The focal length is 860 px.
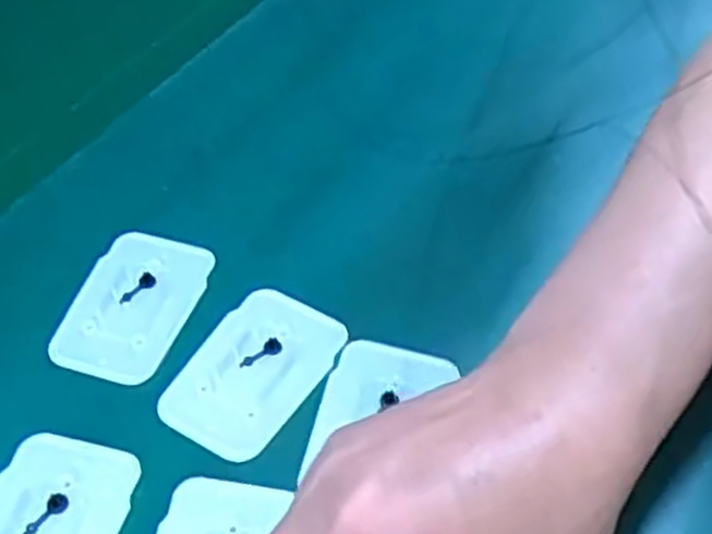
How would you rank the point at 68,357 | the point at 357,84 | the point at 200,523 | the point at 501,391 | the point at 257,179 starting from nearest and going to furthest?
the point at 501,391
the point at 200,523
the point at 68,357
the point at 257,179
the point at 357,84

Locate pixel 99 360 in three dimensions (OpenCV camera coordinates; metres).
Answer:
(-0.095, 0.034, 0.315)

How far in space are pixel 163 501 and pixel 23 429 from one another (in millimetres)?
58

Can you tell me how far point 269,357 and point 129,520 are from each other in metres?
0.08

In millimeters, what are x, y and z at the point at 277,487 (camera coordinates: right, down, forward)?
(-26, 73, 284)

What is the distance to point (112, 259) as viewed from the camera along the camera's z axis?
34.5 centimetres

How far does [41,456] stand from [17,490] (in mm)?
14

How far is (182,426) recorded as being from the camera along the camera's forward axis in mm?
297

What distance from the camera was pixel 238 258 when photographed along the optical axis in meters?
0.35

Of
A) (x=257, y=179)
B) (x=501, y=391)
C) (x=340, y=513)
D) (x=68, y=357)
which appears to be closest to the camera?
(x=340, y=513)

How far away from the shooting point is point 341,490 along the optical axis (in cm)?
20.1

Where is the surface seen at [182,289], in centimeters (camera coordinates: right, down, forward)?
(-6.9, 0.9, 33.8)

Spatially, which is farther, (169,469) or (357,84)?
(357,84)

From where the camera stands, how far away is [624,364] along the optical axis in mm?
220

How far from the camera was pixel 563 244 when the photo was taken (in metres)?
0.37

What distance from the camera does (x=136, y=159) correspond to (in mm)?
396

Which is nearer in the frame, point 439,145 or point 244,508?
point 244,508

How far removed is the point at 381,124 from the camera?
0.42 m

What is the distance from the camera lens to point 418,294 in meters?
0.34

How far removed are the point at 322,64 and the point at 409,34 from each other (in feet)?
0.18

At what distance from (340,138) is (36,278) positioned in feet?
0.52

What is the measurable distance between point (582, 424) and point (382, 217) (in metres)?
0.19

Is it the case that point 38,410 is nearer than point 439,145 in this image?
Yes
